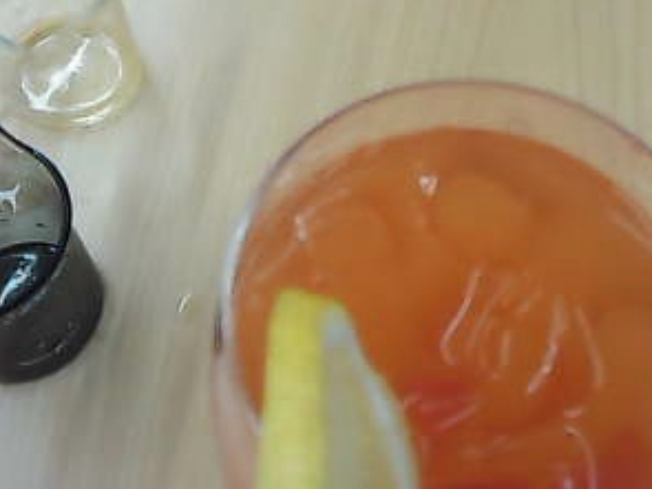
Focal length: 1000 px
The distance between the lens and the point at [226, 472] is 12.5 in.
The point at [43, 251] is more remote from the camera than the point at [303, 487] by 9.9 in.
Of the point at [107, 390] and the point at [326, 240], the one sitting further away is the point at [107, 390].
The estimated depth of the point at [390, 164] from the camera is 6.1 in.
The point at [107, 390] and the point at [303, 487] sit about 9.9 in from each other.
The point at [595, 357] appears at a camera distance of 5.5 in.
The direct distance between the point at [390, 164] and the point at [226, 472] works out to 7.3 in.
